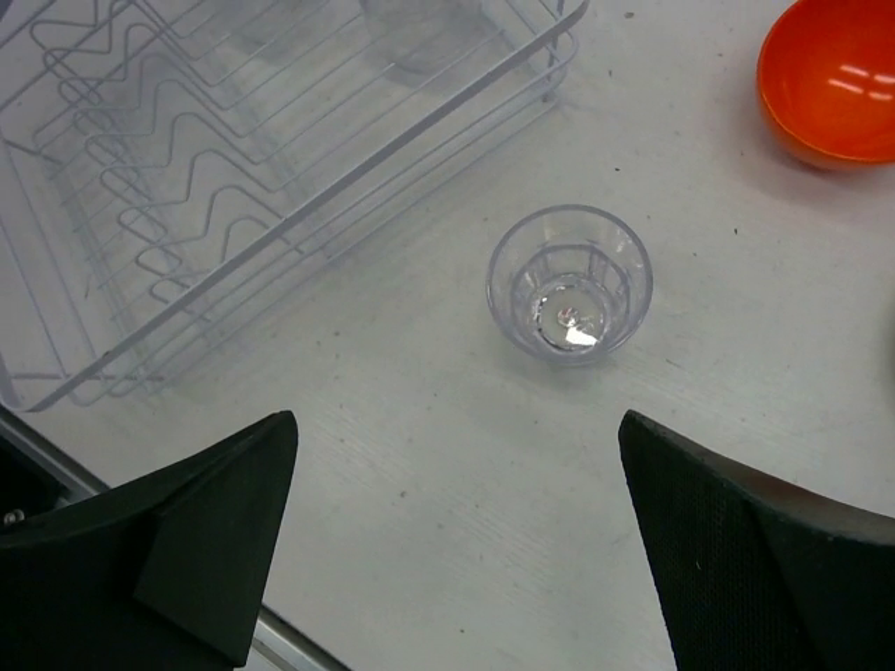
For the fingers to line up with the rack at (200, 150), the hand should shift 8.4 in to the left.
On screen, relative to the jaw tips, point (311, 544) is lower.
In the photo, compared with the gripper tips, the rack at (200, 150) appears higher.
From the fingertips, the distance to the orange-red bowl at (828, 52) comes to 13.3 in.
